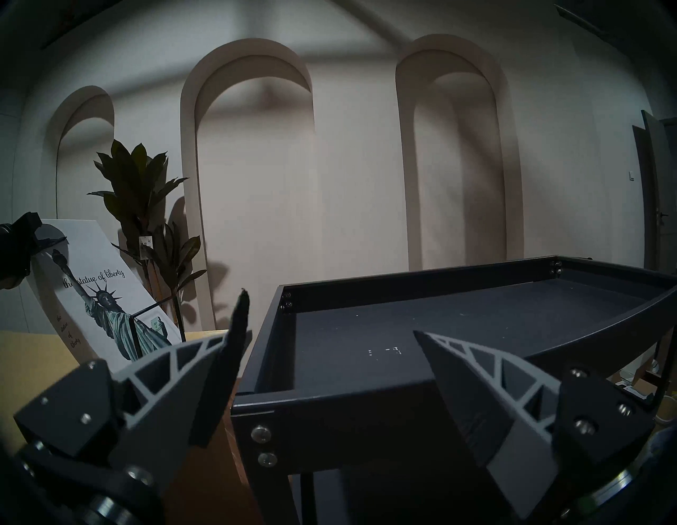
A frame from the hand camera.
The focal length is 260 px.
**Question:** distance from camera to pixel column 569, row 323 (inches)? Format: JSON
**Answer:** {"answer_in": 12.6}

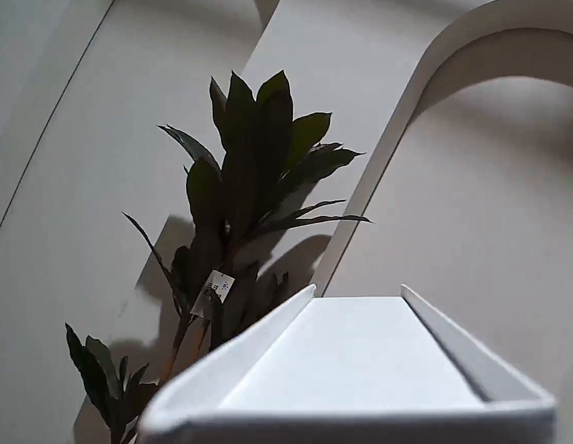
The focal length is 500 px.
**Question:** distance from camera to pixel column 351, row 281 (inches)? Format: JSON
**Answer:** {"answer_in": 61.6}

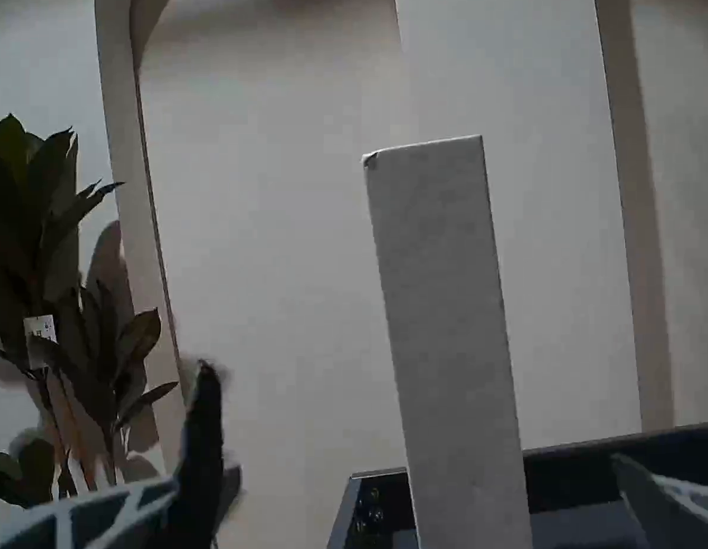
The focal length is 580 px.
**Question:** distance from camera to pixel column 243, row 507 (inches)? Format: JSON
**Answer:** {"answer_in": 69.6}

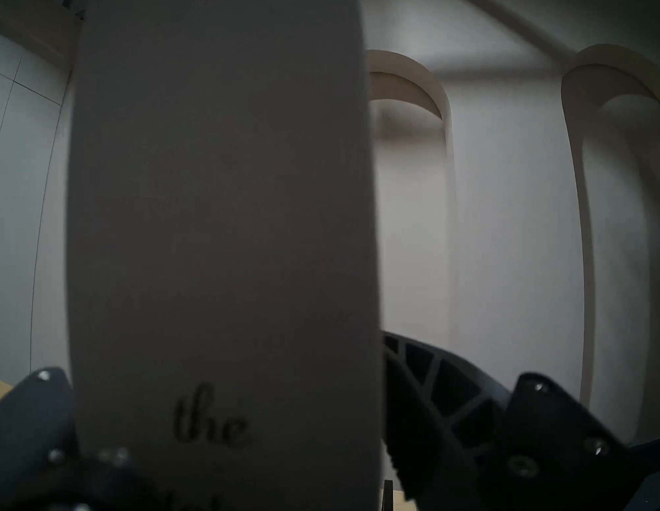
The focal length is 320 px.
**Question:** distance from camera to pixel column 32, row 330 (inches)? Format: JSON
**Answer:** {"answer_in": 68.9}

